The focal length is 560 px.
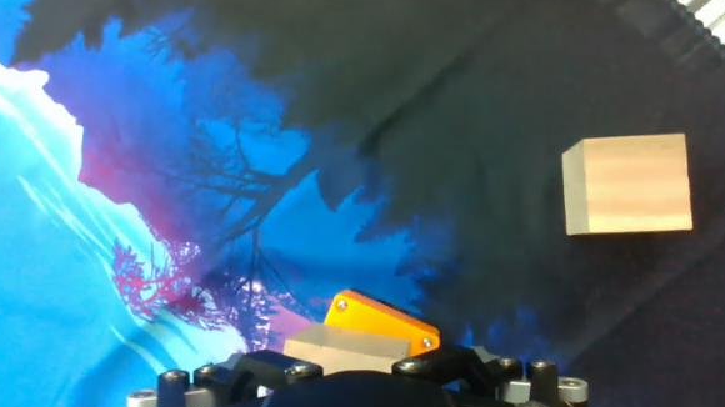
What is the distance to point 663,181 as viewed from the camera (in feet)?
1.134

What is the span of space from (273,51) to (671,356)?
14.44 inches

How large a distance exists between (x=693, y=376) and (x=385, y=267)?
22.4 centimetres

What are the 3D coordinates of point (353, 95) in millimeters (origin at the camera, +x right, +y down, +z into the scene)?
(-7, -83, 434)

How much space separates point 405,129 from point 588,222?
0.149 m

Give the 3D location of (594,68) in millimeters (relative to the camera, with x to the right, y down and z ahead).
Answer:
(170, -99, 412)

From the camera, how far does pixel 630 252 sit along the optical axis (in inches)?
15.77

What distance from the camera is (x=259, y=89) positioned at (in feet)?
1.457

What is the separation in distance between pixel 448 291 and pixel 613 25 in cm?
23.0

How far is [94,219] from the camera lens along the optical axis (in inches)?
17.83

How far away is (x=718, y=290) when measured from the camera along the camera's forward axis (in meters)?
0.391

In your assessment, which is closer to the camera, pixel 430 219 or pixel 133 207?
pixel 430 219

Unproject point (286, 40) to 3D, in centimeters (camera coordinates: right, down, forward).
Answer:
(-6.0, -12.9, 44.4)

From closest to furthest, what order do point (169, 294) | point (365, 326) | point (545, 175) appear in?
point (365, 326), point (545, 175), point (169, 294)

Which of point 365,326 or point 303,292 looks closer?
point 365,326

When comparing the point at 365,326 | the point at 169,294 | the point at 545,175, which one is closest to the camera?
the point at 365,326

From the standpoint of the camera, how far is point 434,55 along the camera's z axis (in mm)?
428

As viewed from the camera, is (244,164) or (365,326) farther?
(244,164)

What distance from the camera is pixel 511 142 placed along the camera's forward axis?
416mm

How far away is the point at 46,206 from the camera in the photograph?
459 millimetres

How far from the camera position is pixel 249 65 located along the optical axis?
1.465ft

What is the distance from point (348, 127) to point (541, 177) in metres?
0.149

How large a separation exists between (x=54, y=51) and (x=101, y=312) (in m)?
0.218
